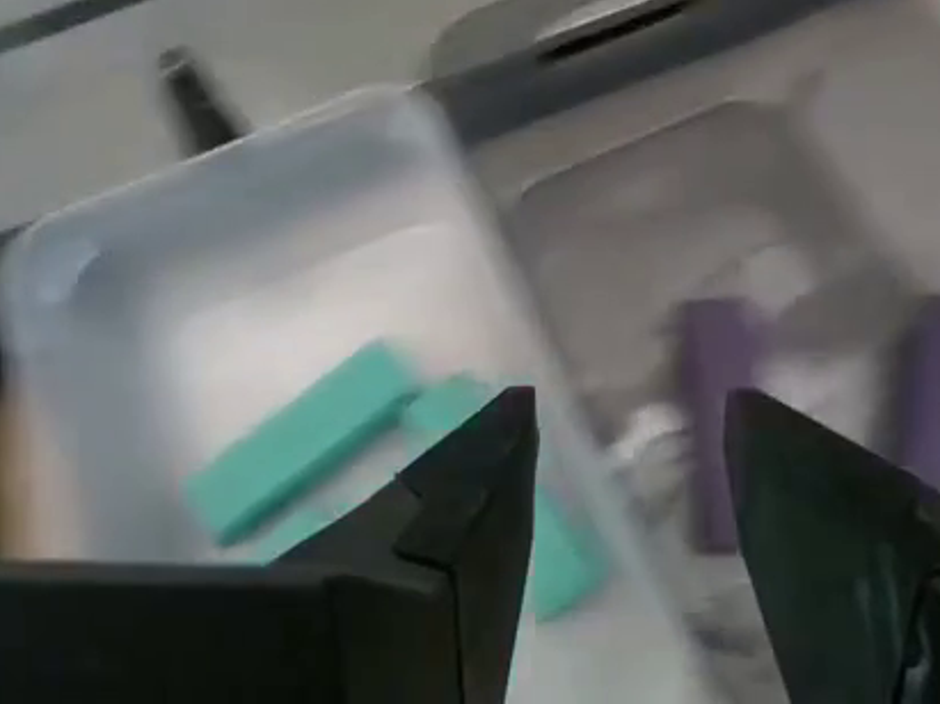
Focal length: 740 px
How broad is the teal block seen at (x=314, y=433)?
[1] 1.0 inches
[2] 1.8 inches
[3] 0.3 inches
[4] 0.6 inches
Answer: [1]
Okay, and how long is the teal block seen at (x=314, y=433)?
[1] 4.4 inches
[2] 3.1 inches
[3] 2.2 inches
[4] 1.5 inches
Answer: [2]
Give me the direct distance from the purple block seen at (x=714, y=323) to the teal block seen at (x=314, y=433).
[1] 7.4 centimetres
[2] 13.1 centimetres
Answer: [2]
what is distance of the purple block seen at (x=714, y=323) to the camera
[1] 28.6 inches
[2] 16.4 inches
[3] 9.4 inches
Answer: [3]
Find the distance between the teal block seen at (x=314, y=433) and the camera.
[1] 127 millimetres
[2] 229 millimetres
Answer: [2]
